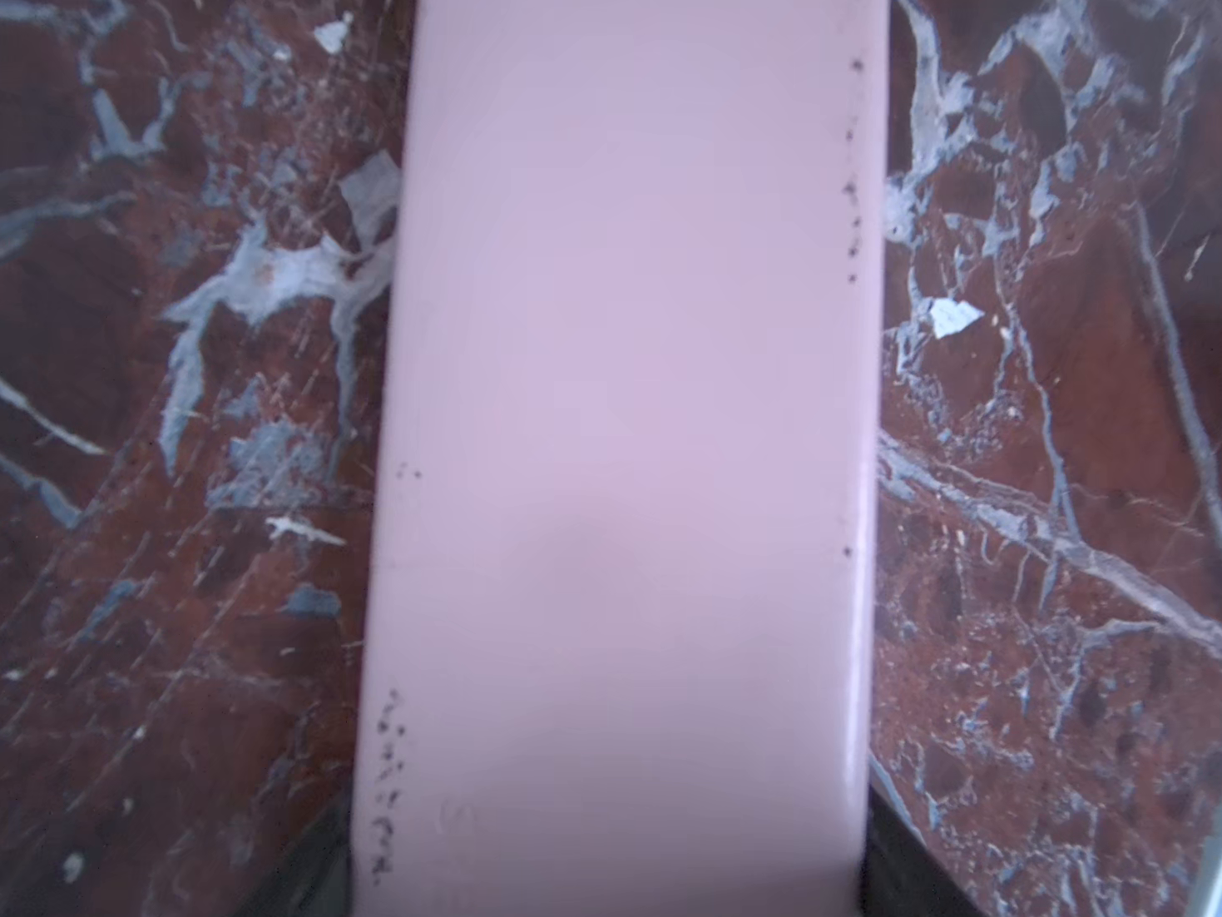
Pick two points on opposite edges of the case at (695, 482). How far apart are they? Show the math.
Actual span ≈ 7.1 cm
Endpoints: (379, 472), (875, 489)
Span in pixels = √((875 - 379)² + (489 - 472)²) = 496 px
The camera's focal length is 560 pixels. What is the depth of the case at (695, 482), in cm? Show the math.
Distance from the camera = focal length · actual span / span in pixels = 560 · 7.1 / 496 = 8.0 cm
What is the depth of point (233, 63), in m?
0.10
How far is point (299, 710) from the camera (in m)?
0.10
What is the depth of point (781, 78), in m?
0.08
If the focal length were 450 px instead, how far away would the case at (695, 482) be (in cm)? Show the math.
Distance from the camera = focal length · actual span / span in pixels = 450 · 7.1 / 496 = 6.4 cm
